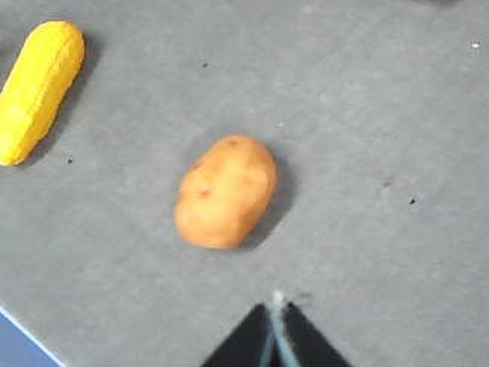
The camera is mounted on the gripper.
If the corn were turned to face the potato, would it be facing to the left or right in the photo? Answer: right
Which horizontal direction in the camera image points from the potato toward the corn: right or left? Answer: left
